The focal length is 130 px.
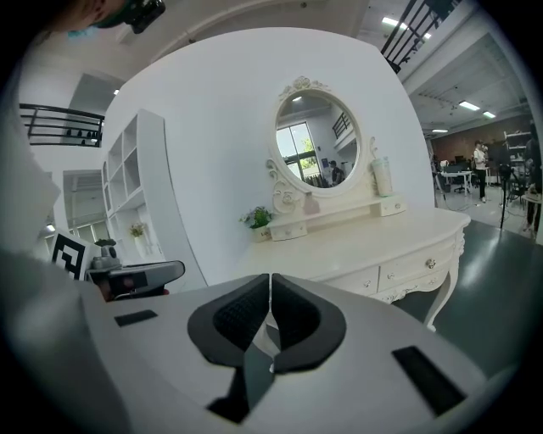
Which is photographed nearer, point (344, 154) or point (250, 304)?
point (250, 304)

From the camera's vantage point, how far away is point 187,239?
2.878 feet

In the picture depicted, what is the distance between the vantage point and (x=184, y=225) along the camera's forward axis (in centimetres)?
87.0

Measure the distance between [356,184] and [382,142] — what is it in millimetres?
297

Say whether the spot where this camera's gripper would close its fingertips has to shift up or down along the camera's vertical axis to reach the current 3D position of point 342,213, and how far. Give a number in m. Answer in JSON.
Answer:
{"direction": "up", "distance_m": 0.053}

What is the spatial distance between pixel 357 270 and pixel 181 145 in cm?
120.6

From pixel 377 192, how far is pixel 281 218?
0.550 meters

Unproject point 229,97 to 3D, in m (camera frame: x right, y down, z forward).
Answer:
(-0.279, -0.743, 0.636)

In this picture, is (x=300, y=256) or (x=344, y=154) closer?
(x=300, y=256)

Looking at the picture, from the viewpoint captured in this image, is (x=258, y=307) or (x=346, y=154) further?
(x=346, y=154)

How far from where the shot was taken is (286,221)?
585 mm

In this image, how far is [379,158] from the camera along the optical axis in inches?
18.88

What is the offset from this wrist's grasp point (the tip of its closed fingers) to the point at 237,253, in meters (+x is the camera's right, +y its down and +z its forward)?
(-0.227, 0.215, 0.717)

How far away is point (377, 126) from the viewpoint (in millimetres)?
520

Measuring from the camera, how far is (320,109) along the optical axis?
1.940 feet

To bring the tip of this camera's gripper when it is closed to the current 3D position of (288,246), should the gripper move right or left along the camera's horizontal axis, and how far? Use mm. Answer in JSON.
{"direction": "right", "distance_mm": 74}

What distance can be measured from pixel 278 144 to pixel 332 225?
0.514 metres

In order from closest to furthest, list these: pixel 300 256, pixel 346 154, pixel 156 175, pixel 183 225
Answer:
pixel 300 256 < pixel 346 154 < pixel 156 175 < pixel 183 225

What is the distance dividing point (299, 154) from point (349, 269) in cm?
58.7

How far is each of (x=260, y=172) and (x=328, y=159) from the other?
38.3cm

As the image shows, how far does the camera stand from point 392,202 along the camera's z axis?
0.482m

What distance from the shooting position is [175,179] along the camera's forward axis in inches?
32.10

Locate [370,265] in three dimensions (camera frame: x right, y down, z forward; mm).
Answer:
(265, 143, 286)

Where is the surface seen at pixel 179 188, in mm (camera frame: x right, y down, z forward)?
(-693, -183, 821)

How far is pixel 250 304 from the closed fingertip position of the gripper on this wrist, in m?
0.032

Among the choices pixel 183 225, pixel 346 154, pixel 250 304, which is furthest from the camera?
pixel 183 225

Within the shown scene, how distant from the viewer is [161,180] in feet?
2.405
